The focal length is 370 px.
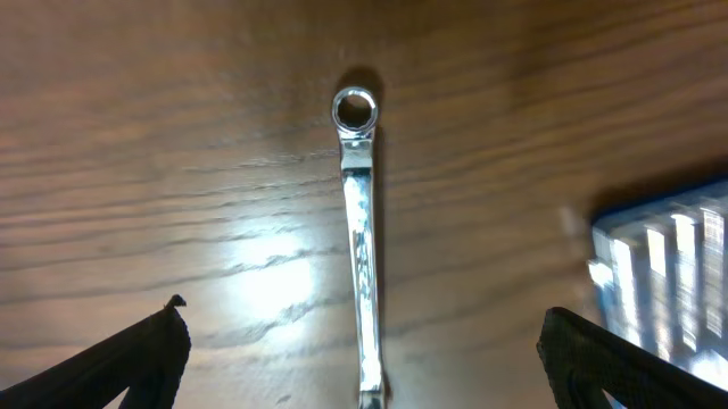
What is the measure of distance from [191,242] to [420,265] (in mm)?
94

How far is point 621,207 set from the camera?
13.9 centimetres

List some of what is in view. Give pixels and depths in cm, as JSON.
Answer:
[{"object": "small blue bit case", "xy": [667, 273], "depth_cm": 14.1}, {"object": "wrench", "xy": [358, 227], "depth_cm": 14.1}]

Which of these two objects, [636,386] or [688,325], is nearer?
[636,386]

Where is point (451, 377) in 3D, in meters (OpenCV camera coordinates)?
(0.043, 0.083, 0.175)

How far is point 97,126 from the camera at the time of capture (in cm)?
13.3

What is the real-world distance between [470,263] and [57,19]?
170 mm

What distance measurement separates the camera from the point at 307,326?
6.51 inches

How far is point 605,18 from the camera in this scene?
4.52 inches

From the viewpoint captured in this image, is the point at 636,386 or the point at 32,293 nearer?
the point at 636,386

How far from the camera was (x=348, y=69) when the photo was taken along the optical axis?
123 millimetres

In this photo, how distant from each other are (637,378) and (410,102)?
96mm

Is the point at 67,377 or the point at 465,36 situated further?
the point at 465,36

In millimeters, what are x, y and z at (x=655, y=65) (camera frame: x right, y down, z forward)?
(97, -45, 120)

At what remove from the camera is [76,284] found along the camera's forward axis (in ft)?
0.527

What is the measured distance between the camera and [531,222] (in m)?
0.142

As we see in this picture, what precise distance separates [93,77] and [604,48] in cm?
17.2

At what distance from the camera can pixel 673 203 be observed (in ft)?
0.440
